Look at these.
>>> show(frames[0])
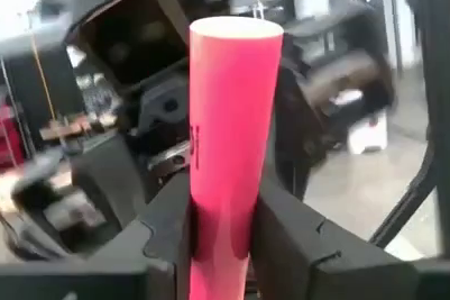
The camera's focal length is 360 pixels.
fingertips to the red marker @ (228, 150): 1.4 inches.
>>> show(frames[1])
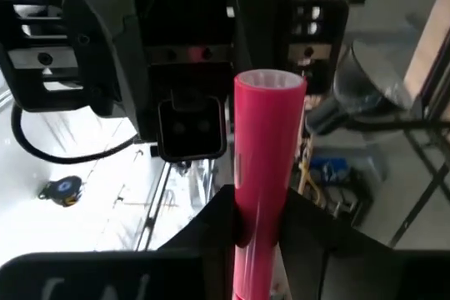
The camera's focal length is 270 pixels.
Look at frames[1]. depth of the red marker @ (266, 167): 3.0 inches.
